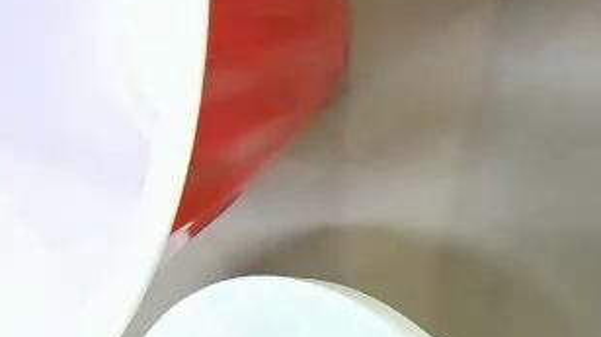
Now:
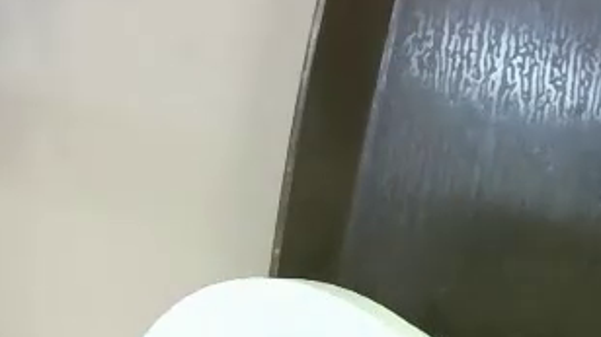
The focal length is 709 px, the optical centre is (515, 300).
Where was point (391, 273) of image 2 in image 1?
out of view
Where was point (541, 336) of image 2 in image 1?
out of view
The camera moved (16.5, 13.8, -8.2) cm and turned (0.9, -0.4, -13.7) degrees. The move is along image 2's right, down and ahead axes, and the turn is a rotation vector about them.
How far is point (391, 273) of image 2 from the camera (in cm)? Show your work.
In image 1: out of view, so can't triangulate
Depth by eye ≈ 27.3 cm
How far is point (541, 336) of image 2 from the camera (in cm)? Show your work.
In image 1: out of view, so can't triangulate
Depth by eye ≈ 27.0 cm
